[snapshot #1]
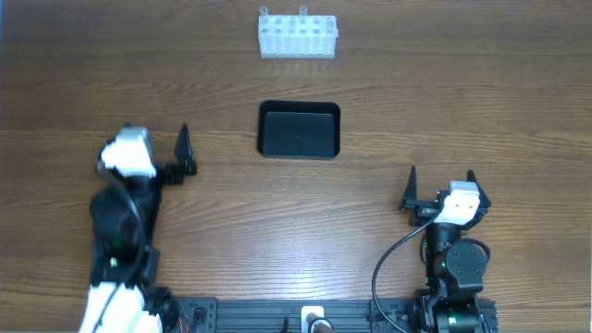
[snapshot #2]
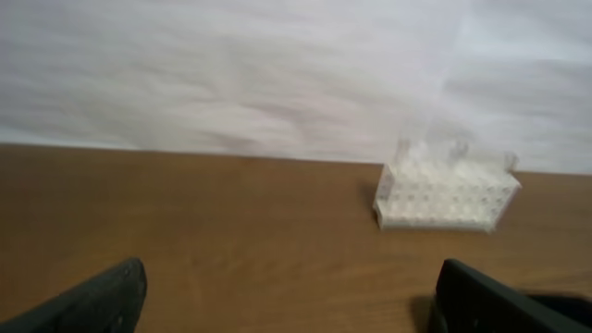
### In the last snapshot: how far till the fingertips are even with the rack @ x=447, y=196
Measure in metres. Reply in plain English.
The rack @ x=447, y=196 lies ahead of the gripper tips, along the gripper axis, by 0.302 metres.

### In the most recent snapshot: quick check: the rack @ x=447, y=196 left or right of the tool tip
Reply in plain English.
To line up with the rack @ x=447, y=196, the gripper must shift right.

